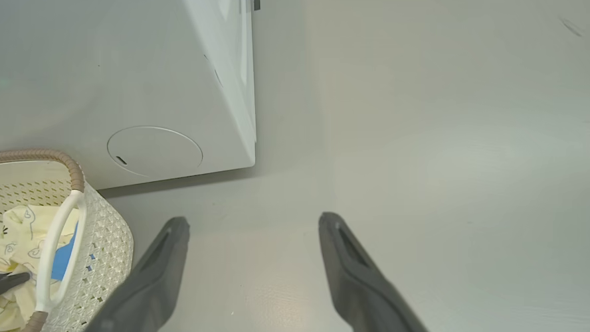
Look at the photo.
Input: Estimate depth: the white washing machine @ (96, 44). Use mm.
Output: Approximately 237 millimetres.
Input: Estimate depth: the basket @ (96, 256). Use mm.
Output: Approximately 299 millimetres.
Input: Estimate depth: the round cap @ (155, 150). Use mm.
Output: Approximately 362 millimetres.
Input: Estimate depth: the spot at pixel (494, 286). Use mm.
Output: Approximately 347 millimetres.
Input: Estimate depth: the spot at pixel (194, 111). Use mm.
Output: Approximately 314 millimetres.
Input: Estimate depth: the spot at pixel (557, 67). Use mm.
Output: Approximately 477 millimetres.
